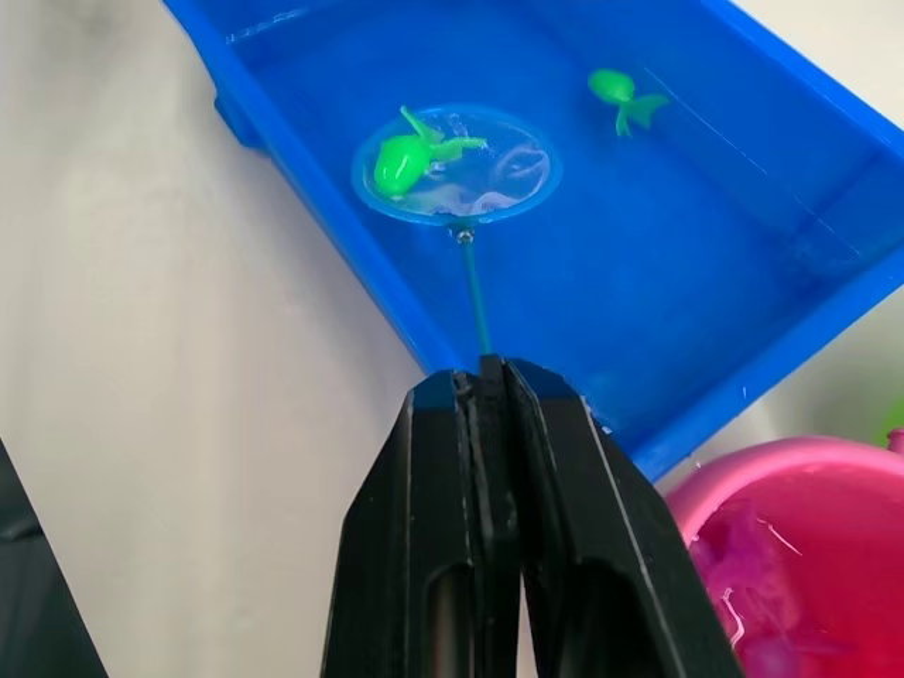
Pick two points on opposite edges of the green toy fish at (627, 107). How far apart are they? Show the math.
Real size: about 3.4 cm
Edges: (589, 86), (650, 120)
Size in the image = sqrt((650 - 589)^2 + (120 - 86)^2) = 70 px
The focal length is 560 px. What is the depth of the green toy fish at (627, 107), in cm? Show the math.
Depth = focal length * real size / size in the image = 560 * 3.4 / 70 = 27.2 cm
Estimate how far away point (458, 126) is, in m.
0.23
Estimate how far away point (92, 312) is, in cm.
24.8
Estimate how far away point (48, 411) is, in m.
0.23
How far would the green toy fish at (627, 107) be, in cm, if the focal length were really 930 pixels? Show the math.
Depth = focal length * real size / size in the image = 930 * 3.4 / 70 = 45.2 cm
